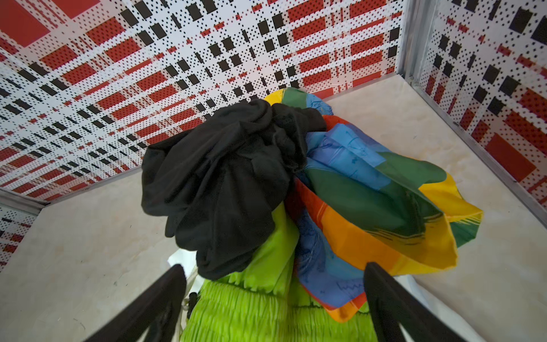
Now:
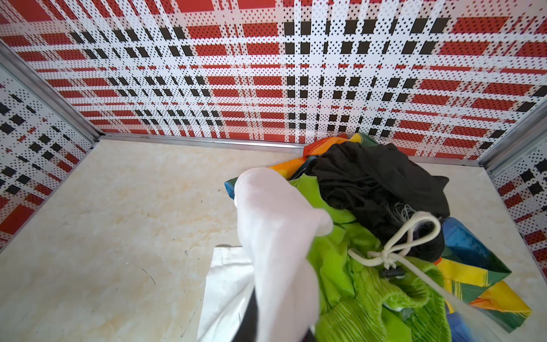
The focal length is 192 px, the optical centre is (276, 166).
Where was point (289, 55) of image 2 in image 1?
[150, 45]
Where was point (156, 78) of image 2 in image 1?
[54, 125]
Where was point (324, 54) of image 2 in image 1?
[180, 28]
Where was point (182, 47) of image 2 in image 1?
[52, 82]
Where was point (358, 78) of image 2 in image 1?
[229, 38]
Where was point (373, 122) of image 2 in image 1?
[277, 78]
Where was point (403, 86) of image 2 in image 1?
[275, 27]
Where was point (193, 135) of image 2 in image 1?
[128, 168]
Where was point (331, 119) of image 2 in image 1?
[237, 94]
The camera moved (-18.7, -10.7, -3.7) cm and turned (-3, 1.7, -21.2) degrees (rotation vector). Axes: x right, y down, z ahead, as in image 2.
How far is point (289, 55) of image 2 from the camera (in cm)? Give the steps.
Match in image 1: (150, 45)
Lens distortion: small, but non-square pixels can throw off triangulation
Depth by eye ~ 40.0 cm
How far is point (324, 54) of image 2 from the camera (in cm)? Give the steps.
Match in image 1: (180, 28)
Lens distortion: small, but non-square pixels can throw off triangulation
Depth by eye ~ 38.6 cm
